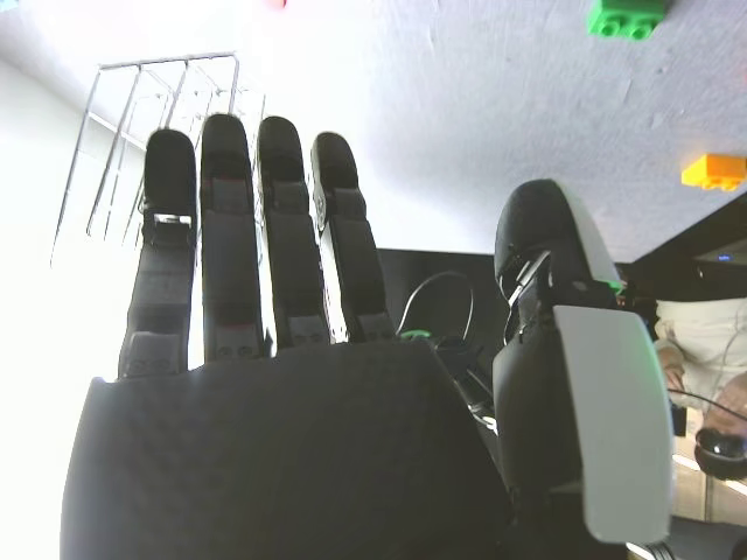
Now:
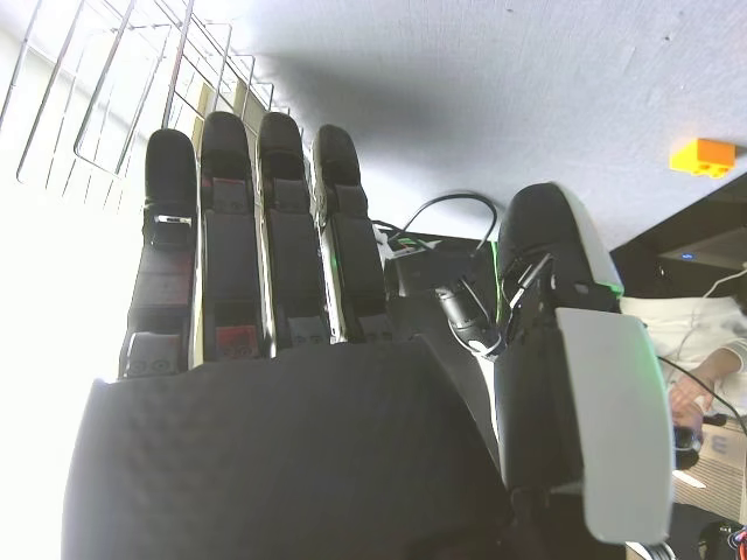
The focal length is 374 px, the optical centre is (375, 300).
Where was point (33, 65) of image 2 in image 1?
[91, 132]
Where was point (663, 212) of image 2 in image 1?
[683, 222]
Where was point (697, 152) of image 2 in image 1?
[707, 167]
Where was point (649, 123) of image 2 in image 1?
[655, 143]
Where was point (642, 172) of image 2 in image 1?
[656, 187]
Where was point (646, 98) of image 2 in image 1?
[648, 123]
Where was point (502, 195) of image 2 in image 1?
hidden
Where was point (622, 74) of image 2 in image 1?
[622, 104]
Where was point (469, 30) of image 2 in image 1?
[473, 79]
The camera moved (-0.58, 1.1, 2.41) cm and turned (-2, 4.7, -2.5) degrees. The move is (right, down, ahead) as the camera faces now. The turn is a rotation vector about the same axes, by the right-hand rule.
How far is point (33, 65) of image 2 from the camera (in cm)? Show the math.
Match in image 1: (91, 132)
Lens distortion: too large to triangulate
Depth ≈ 28.8 cm
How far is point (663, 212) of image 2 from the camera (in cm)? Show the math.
Match in image 1: (683, 222)
Lens distortion: too large to triangulate
Depth ≈ 39.4 cm
